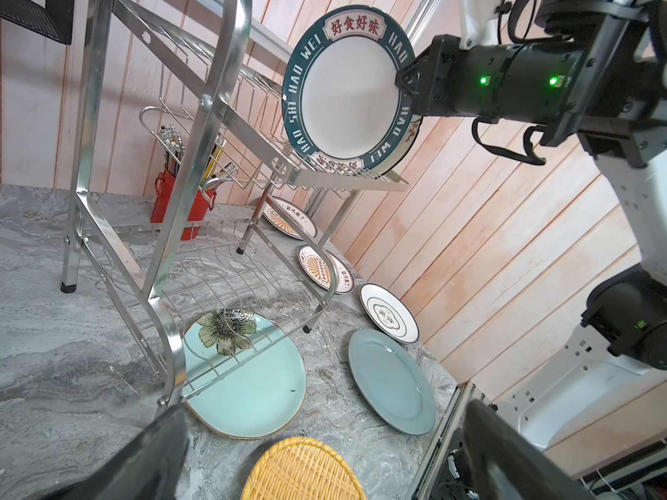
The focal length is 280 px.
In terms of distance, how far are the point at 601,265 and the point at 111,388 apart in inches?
36.82

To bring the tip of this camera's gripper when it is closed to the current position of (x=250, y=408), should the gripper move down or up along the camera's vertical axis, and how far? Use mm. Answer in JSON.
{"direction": "down", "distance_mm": 153}

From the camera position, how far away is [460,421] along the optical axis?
2.054ft

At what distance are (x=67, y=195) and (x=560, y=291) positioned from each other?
1053 mm

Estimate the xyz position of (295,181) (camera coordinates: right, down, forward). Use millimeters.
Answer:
(-26, -42, 185)

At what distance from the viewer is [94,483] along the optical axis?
0.199ft

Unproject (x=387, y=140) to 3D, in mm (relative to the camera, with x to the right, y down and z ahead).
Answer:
(76, -147, 411)

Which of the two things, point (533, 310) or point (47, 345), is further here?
point (533, 310)

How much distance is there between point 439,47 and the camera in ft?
0.91

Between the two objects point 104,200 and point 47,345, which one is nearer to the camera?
point 47,345

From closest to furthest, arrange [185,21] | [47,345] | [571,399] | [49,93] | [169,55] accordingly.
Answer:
1. [169,55]
2. [47,345]
3. [571,399]
4. [49,93]
5. [185,21]

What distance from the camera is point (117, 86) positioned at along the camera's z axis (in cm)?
48.2

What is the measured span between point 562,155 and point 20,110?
1051 millimetres

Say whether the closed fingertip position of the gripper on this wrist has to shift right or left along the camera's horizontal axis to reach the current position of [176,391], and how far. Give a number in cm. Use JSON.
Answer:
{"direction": "left", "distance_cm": 14.5}

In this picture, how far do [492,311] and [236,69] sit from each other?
81.5 cm

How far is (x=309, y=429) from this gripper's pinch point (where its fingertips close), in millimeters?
382

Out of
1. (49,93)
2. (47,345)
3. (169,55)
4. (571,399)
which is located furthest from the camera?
(49,93)

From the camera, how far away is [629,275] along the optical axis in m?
0.38

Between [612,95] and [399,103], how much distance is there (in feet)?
0.74

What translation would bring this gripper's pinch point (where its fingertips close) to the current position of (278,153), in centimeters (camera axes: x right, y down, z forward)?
(-3.1, -11.1, 8.6)

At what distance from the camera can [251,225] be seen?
1.965 feet

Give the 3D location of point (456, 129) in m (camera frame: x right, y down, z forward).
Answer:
(0.343, -0.314, 0.806)

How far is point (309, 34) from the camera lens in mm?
396

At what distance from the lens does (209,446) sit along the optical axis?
32.7cm

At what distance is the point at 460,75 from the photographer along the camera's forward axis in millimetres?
290

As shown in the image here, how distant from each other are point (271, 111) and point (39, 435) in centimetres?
69.6

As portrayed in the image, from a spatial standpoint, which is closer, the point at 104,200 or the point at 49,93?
the point at 49,93
